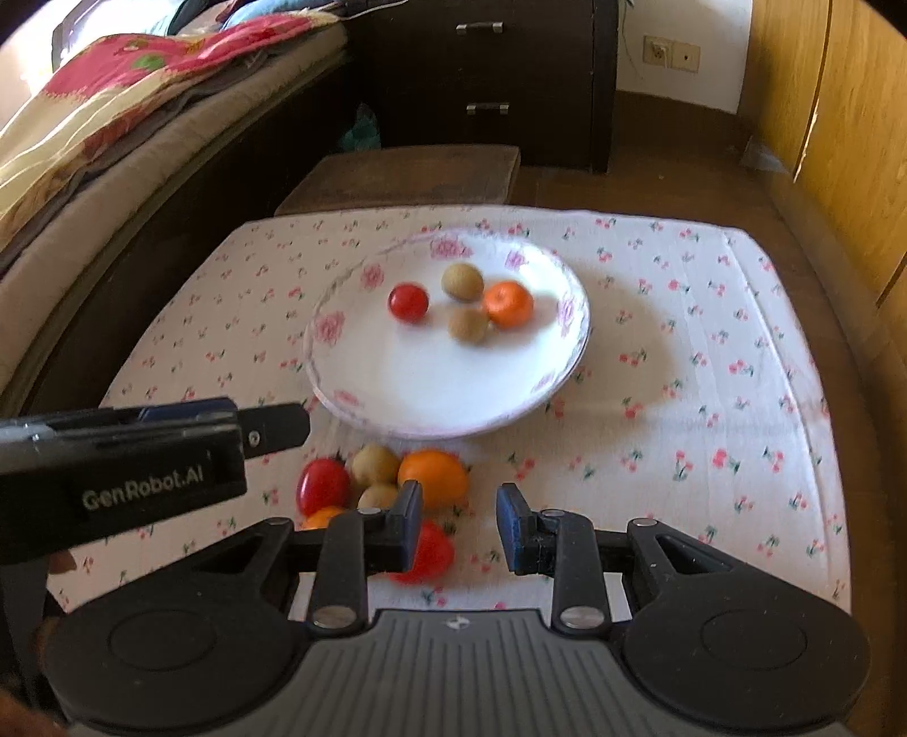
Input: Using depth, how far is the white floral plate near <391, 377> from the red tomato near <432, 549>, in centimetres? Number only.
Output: 12.4
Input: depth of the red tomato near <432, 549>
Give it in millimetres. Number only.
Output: 188
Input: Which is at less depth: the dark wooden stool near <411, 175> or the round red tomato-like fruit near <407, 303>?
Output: round red tomato-like fruit
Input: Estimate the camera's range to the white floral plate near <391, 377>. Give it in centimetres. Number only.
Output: 27.4
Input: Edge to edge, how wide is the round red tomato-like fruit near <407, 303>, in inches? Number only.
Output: 1.1
